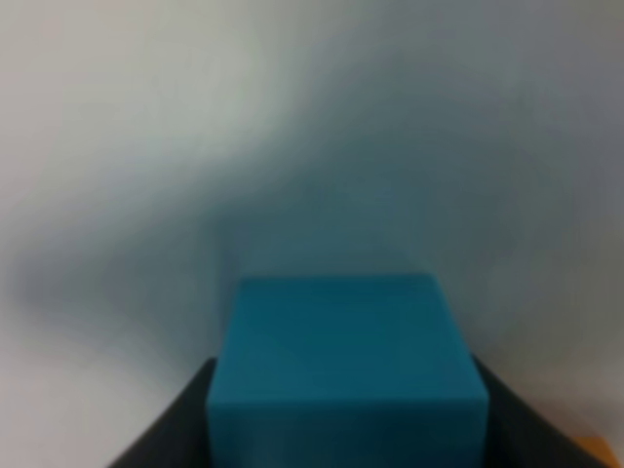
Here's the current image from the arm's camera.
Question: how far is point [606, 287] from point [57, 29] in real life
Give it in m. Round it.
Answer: About 0.14 m.

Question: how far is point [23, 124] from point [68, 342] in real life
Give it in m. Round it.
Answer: About 0.06 m.

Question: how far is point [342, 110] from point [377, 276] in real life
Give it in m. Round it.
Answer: About 0.04 m.

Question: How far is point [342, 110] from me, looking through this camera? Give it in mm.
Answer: 132 mm.

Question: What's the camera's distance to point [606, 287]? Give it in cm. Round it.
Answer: About 15 cm from the camera.

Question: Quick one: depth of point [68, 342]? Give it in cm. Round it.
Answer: Looks like 15 cm.

